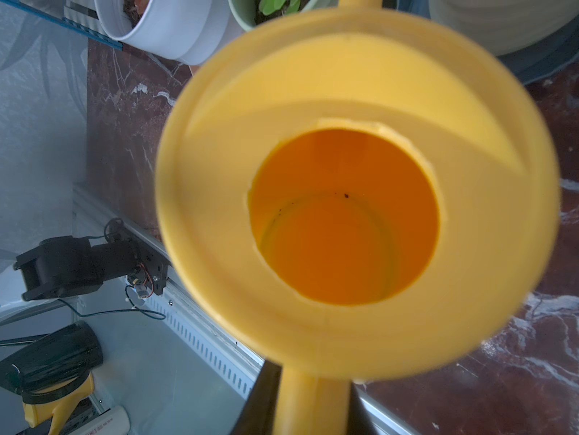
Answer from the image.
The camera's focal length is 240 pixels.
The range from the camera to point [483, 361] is 8.0 in.
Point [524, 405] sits 7.5 in from the camera.
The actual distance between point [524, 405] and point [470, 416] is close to 1.7 in.
